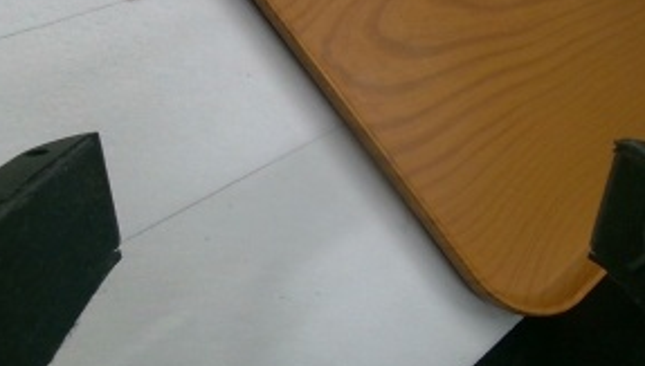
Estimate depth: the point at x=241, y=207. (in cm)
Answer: 18.2 centimetres
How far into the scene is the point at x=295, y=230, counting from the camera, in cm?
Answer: 18.4 centimetres
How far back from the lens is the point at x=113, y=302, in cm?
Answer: 15.6 centimetres
